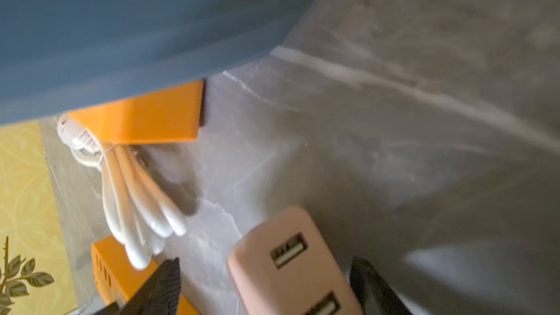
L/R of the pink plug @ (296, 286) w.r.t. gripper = right
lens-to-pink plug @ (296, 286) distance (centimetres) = 8
